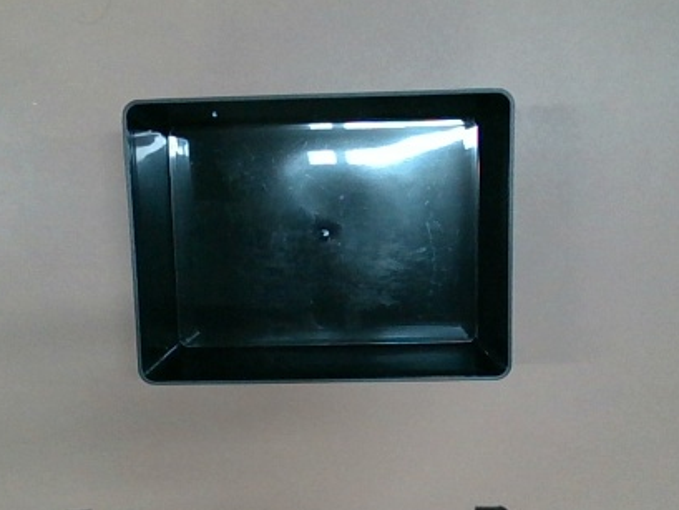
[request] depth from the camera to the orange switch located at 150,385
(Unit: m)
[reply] Orange switch not found.
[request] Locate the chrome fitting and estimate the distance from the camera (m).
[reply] Not visible.
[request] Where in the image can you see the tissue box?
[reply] Not in this picture.
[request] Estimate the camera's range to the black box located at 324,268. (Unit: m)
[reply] 0.642 metres.
